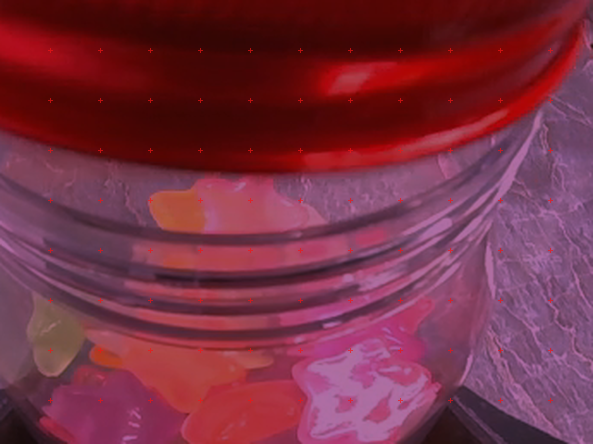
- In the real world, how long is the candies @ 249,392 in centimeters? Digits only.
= 1.4
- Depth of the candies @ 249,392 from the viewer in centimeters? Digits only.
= 7.3
